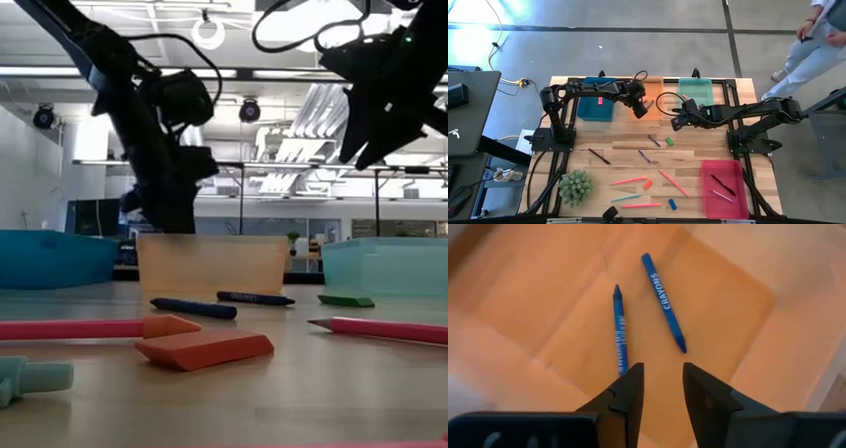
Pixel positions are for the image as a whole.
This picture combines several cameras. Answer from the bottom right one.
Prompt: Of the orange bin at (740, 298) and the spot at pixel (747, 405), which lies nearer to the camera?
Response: The spot at pixel (747, 405), it seems.

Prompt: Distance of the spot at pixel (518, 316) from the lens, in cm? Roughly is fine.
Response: I'd say 16 centimeters.

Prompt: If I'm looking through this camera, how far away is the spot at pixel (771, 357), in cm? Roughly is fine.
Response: The depth is 18 centimeters.

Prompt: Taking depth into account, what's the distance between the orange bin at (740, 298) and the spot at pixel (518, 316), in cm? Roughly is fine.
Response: It comes to 19 centimeters.

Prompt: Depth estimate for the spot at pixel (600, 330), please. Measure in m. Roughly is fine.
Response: About 0.17 meters.

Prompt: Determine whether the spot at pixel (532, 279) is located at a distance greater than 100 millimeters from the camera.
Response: Yes

